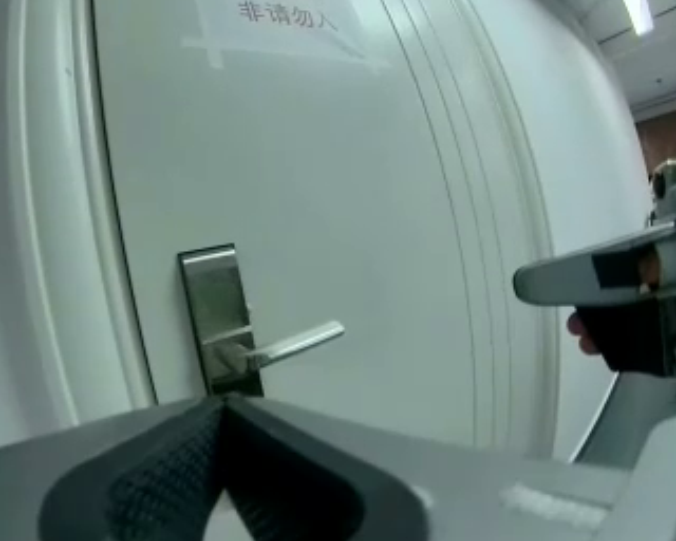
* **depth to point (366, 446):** 80mm.
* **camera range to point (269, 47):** 392mm.
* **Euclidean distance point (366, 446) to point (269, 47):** 489mm.
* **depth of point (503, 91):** 765mm.
